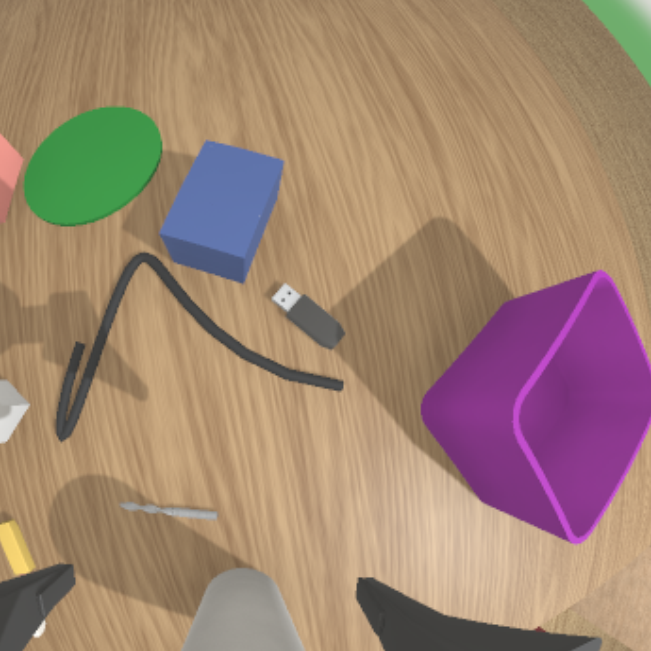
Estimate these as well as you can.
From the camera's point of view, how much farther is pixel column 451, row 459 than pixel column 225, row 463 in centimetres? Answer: About 3 cm
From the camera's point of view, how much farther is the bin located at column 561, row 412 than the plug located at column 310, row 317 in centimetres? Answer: About 4 cm
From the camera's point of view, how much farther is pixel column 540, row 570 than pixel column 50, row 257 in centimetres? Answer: About 4 cm
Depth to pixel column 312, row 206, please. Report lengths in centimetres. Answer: About 23 cm
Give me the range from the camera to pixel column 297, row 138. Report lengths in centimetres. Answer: About 24 cm
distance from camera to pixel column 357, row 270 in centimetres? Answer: About 23 cm
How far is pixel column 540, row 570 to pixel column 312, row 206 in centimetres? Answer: About 33 cm
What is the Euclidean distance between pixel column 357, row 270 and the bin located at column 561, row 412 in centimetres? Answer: About 19 cm
